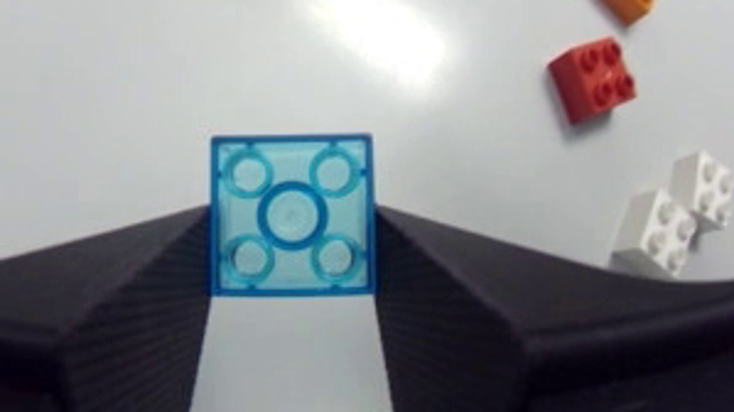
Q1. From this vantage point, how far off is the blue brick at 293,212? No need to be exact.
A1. 104 mm

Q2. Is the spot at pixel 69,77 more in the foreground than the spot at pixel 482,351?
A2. nope

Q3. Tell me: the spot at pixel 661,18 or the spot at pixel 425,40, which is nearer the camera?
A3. the spot at pixel 425,40

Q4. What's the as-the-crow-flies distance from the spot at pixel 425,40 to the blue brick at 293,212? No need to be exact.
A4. 150 mm

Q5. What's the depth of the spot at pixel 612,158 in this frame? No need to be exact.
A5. 253 mm

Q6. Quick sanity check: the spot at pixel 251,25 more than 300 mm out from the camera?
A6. nope

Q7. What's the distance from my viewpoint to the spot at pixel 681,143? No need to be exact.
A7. 272 mm

